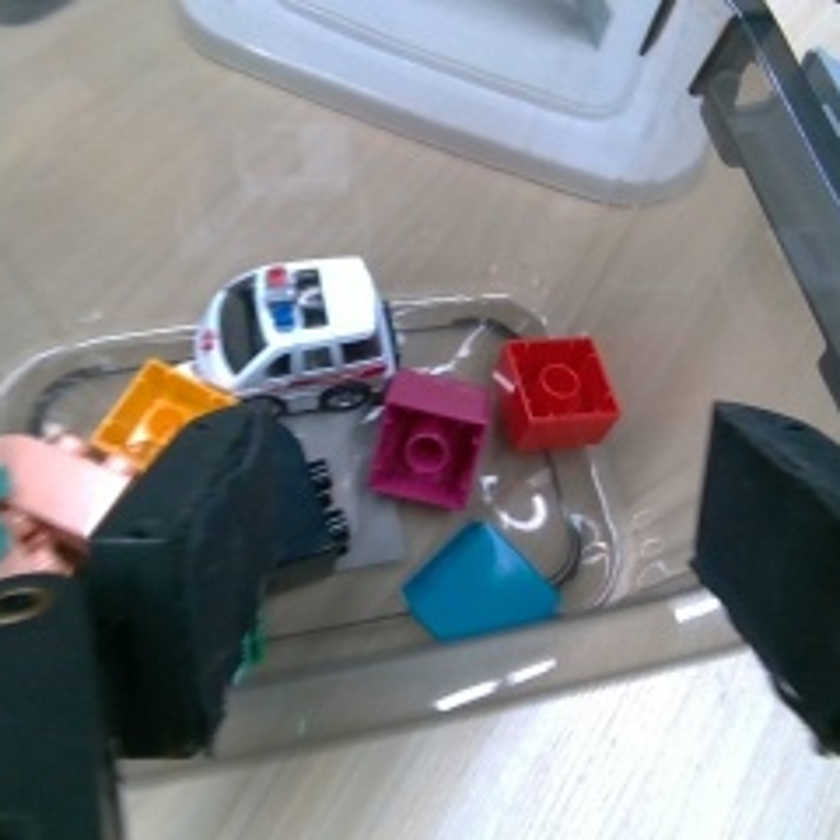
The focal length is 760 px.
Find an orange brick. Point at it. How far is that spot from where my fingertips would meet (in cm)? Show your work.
Where the fingertips would meet: at (487, 471), depth: about 11.4 cm
Orange brick: at (155, 404), depth: about 23.1 cm
Forward = object depth - fingertip depth = 23.1 - 11.4 = 11.7 cm
Right of the fingertips: about -9.1 cm
Down from the fingertips: about -1.3 cm
Total distance = sqrt(forward^2 + right^2 + down^2) = sqrt(11.7^2 + (-9.1)^2 + (-1.3)^2) = 14.9 cm
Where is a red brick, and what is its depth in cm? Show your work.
Pixel: (561, 390)
Opposite edges: (549, 336), (563, 450)
Span in pixels = sqrt((563 - 549)^2 + (450 - 336)^2) = 115 px
Physical span: about 3.9 cm
Distance from the camera = focal length * physical span / span in pixels = 760 * 3.9 / 115 = 25.8 cm
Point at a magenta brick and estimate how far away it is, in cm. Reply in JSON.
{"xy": [435, 435], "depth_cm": 23.3}
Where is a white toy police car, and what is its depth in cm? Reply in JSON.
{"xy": [299, 330], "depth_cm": 22.6}
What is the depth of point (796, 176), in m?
0.165
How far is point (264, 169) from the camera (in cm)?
30.3
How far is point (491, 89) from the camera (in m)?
0.328
